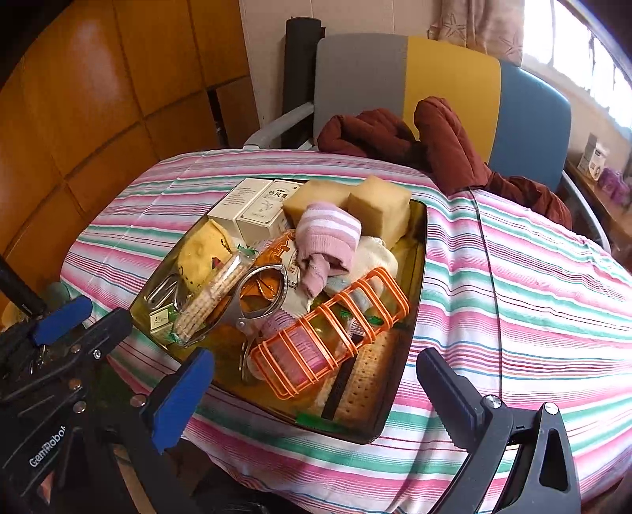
* **camera depth of the metal squeezer:** 0.220 m.
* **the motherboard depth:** No motherboard visible.
* **lens-to-dark red garment located at (427,138) distance:** 0.371 m.
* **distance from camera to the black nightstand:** Not in this picture.
* **the pink striped sock or point (454,401) in front:** Point (454,401).
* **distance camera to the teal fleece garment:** Not in view.
